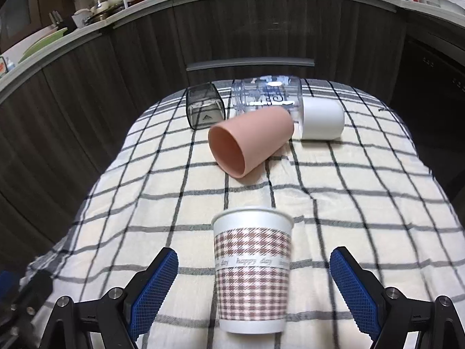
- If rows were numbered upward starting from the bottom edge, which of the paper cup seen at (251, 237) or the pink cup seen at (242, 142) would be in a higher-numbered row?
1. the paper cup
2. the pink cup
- 2
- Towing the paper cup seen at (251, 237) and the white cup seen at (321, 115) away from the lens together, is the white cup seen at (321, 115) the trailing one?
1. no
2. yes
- 1
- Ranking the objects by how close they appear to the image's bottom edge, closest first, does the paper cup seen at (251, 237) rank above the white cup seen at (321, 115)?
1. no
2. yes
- 2
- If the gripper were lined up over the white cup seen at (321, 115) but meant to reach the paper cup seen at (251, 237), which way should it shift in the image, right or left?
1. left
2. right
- 1
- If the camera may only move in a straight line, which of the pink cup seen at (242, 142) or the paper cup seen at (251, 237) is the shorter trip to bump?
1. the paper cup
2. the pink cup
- 1
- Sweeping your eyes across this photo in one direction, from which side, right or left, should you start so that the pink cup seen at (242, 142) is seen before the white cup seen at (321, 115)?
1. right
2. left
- 2
